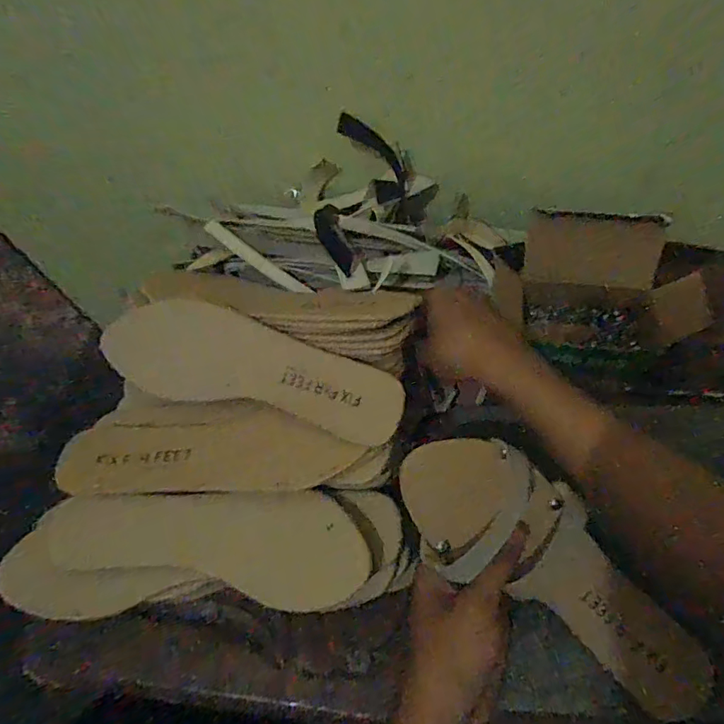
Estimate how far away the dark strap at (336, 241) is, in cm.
43.2
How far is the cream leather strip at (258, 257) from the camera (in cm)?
43.8
